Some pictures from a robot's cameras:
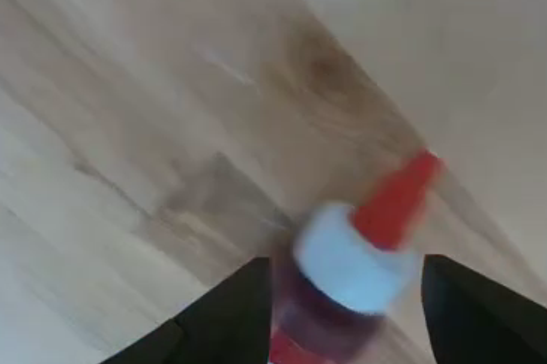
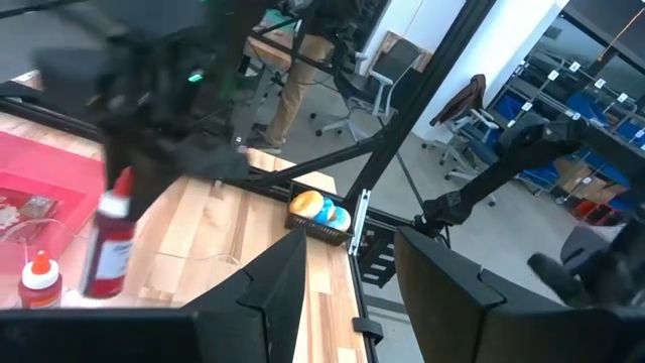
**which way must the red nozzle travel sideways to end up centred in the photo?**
Right

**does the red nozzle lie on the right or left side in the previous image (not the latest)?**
Right

